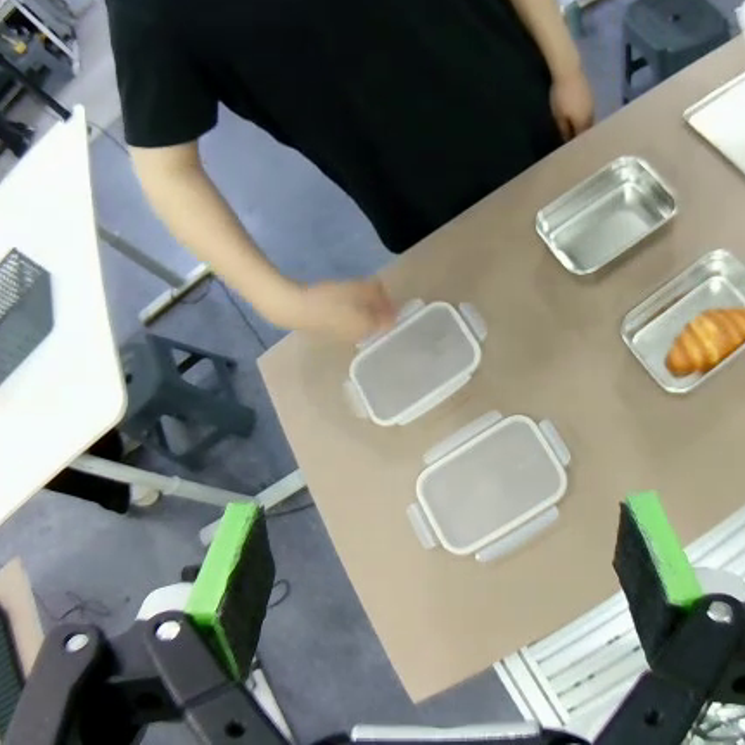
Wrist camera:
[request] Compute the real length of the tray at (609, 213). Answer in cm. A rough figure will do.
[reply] 19
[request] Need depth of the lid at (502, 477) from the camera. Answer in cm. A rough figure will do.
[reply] 81
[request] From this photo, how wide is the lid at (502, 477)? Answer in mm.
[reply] 139
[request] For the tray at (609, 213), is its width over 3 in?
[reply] yes
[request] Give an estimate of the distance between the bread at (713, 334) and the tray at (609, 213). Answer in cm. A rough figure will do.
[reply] 26
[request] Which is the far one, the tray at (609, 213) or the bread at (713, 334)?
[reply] tray
